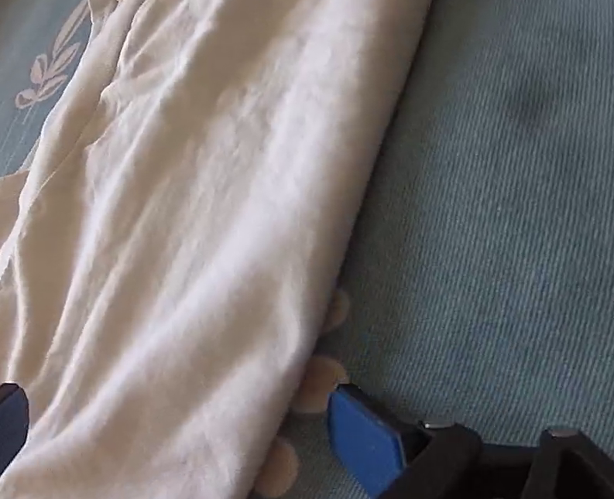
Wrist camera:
Along the camera's viewing axis, the point at 301,156 is 7.6 inches out.
Given the point at 340,166 and the point at 547,130, the farther one from the lens is the point at 340,166.
The vector from the point at 318,142 to the point at 547,130 has a length of 2.9 inches.
